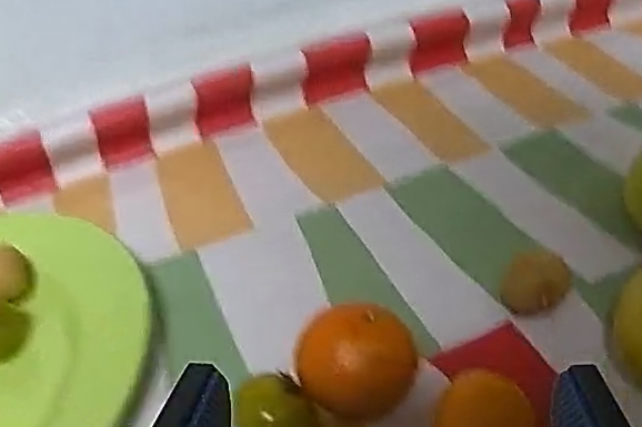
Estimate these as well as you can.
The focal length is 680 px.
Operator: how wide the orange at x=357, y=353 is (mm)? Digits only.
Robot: 39
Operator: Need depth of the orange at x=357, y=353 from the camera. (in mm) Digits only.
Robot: 215
